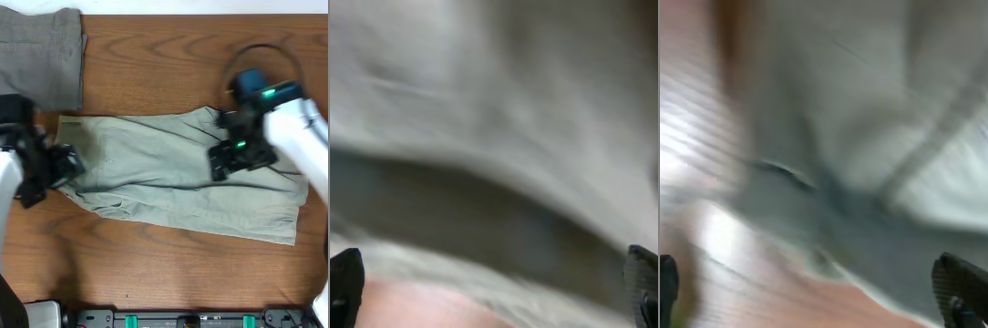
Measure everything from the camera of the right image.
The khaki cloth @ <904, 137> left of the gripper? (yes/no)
no
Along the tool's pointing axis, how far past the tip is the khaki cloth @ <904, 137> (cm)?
11.7 cm
